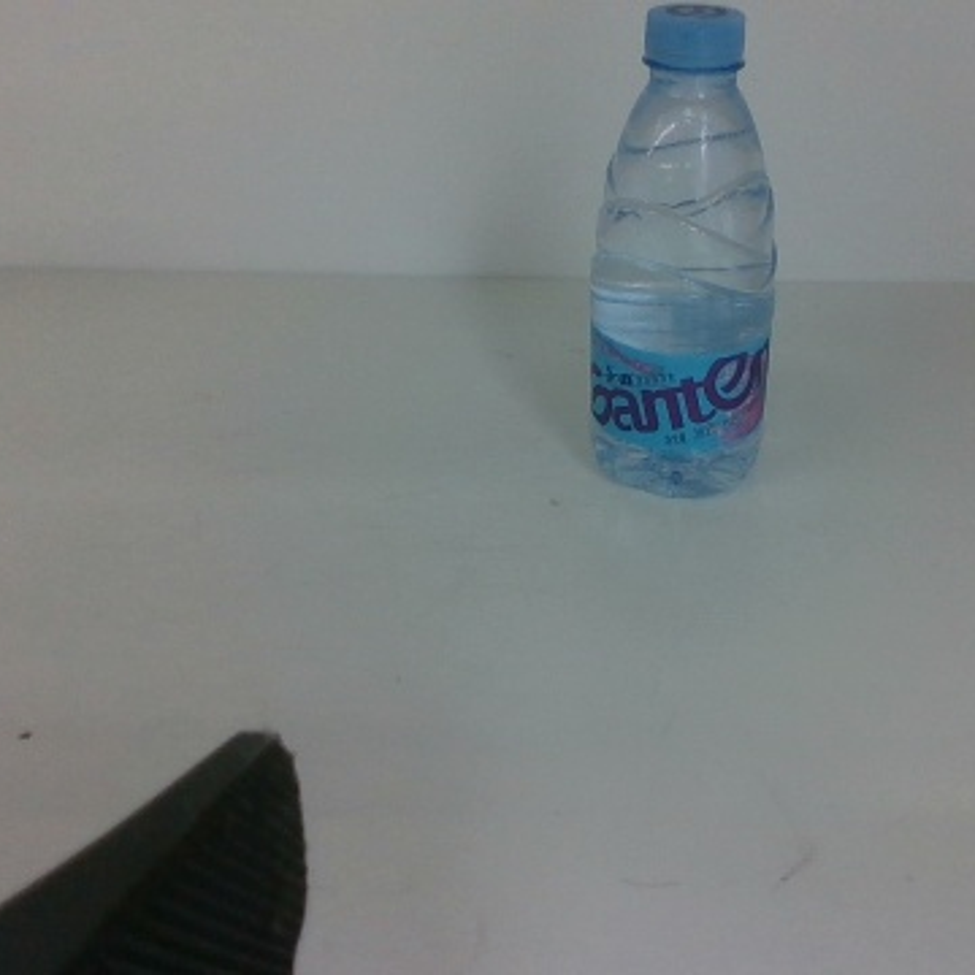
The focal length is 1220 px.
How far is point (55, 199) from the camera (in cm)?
63.3
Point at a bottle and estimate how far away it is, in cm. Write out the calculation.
Pixel: (681, 274)
Endpoints: (598, 246), (774, 255)
Apparent span = √((774 - 598)² + (255 - 246)²) = 176 px
Actual span ≈ 6.1 cm
Distance from the camera = focal length × actual span / apparent span = 1220 × 6.1 / 176 = 42.3 cm
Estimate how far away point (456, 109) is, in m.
0.604
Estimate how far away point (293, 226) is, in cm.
63.7
